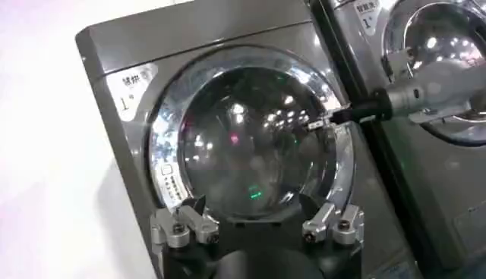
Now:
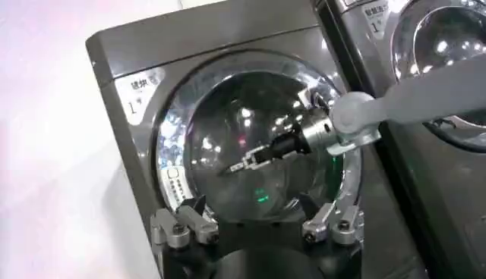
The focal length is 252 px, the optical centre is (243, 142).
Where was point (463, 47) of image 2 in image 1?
[452, 43]
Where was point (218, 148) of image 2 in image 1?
[210, 145]
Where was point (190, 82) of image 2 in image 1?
[183, 77]
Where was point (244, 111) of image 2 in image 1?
[237, 106]
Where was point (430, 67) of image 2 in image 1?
[421, 62]
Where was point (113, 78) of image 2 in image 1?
[104, 74]
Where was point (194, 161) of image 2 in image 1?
[187, 159]
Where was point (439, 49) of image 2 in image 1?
[428, 46]
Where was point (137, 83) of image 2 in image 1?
[128, 78]
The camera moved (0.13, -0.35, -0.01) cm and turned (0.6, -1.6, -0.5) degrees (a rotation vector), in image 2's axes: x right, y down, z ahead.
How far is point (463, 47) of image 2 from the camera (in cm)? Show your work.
In image 1: (452, 43)
Lens distortion: small
With the camera's turn undone = (452, 43) rotated by (-0.6, 1.6, 0.5) degrees = (464, 46)
Shift in x = 464 - 463 = 1 px, too small to triangulate
Depth by eye ~ 91.6 cm
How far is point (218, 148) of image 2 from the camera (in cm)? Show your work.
In image 1: (210, 145)
Lens distortion: small
With the camera's turn undone = (210, 145) rotated by (-0.6, 1.6, 0.5) degrees = (217, 147)
Shift in x = 217 - 218 = -1 px, too small to triangulate
Depth by eye ~ 65.1 cm
